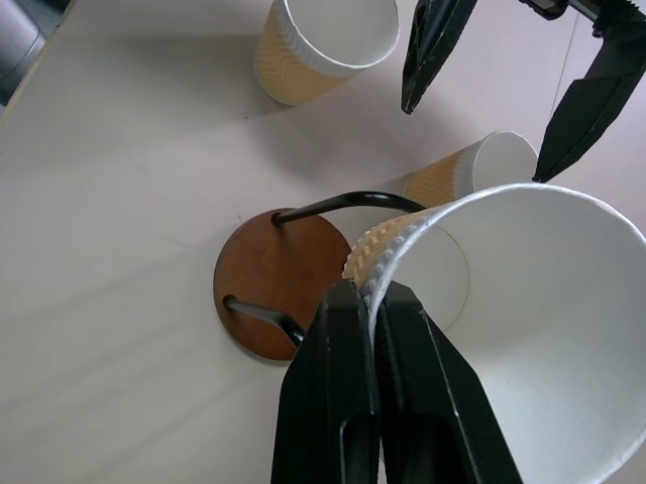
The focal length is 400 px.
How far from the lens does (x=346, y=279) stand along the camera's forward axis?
3.43 inches

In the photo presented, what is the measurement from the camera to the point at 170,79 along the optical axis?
0.841 ft

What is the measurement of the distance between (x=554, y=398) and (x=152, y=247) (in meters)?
0.221

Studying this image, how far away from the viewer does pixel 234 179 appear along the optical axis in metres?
0.272

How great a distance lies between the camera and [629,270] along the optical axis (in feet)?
0.295

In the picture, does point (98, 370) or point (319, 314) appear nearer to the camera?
point (319, 314)

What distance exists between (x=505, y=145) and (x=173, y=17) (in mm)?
243

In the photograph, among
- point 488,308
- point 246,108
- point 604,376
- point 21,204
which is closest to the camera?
point 604,376

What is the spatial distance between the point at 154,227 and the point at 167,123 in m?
0.068

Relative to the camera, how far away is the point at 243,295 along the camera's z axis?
0.261m

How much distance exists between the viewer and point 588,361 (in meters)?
0.104

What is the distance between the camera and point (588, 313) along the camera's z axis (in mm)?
105

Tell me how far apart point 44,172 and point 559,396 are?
26.1 cm

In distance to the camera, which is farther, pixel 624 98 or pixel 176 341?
pixel 176 341

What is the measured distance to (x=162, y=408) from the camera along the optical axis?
0.791ft

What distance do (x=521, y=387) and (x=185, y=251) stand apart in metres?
0.204

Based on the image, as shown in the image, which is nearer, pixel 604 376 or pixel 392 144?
pixel 604 376

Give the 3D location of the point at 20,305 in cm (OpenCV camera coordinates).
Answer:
(-16.3, 3.5, 21.3)

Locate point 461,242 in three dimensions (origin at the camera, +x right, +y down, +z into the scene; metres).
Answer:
(0.051, 0.001, 0.142)

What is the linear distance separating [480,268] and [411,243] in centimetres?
7.2

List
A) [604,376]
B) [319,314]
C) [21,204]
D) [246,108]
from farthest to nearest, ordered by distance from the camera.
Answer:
1. [246,108]
2. [21,204]
3. [604,376]
4. [319,314]

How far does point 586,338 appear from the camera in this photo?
0.106 m

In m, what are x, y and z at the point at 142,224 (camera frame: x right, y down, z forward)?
(-0.109, -0.010, 0.243)
